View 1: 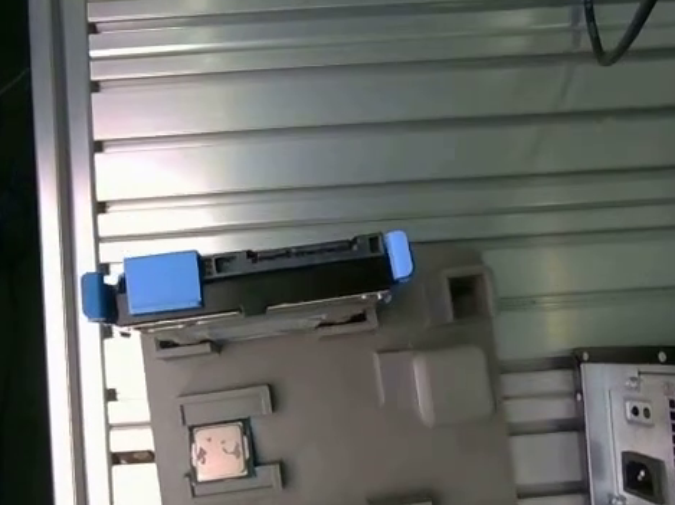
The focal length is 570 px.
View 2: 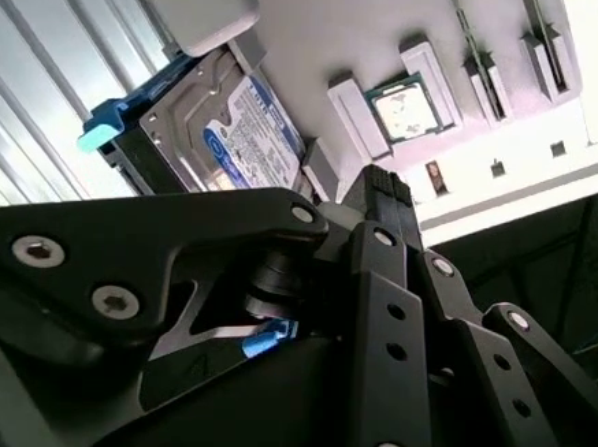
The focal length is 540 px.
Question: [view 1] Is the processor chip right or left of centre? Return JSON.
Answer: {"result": "left"}

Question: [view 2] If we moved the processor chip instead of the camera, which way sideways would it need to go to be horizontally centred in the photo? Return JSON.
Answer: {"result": "left"}

